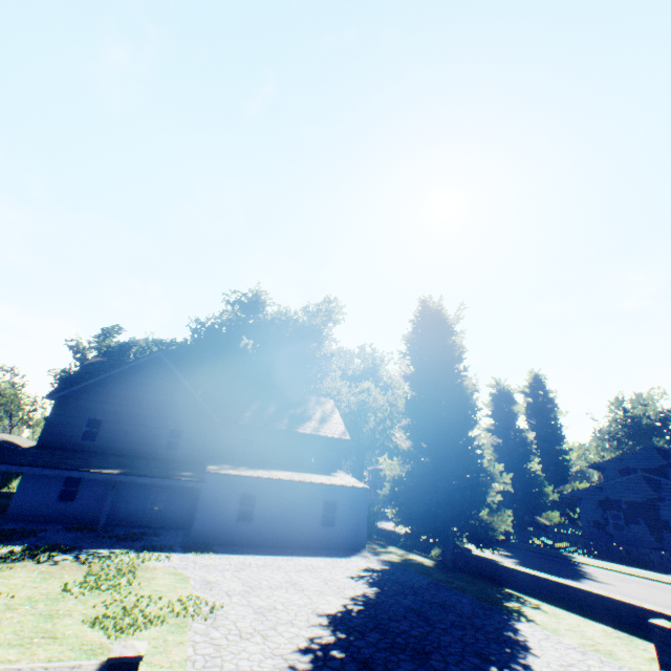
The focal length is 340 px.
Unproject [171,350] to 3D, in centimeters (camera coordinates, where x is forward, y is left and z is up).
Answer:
(4078, 1994, -185)

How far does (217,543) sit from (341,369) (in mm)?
49434

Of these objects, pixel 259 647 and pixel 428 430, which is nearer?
pixel 259 647

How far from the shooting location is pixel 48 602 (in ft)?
28.1

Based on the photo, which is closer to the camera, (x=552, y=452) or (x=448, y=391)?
(x=448, y=391)

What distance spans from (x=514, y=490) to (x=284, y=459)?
76.6ft

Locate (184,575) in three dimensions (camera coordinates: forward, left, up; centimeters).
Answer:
(1191, 538, -850)

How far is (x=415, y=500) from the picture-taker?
17875 mm

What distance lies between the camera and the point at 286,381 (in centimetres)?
3847

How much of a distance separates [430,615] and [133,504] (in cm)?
1927

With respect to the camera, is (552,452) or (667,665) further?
(552,452)

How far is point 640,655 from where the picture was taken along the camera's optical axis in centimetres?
884

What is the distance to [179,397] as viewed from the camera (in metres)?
24.4

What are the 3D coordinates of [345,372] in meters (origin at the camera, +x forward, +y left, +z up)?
(66.94, -1.99, -7.43)

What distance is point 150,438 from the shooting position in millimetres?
22828

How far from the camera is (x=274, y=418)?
27.0 m

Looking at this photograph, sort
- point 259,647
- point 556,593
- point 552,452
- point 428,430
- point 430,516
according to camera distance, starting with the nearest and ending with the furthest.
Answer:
point 259,647
point 556,593
point 430,516
point 428,430
point 552,452

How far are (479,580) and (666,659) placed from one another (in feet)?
27.0

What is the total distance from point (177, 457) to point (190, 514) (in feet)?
12.3

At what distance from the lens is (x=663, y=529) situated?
26016mm

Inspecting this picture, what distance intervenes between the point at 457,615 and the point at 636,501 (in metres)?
27.5

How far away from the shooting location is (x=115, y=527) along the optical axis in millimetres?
19453

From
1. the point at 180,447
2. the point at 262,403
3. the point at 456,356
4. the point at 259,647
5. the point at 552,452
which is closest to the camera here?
the point at 259,647
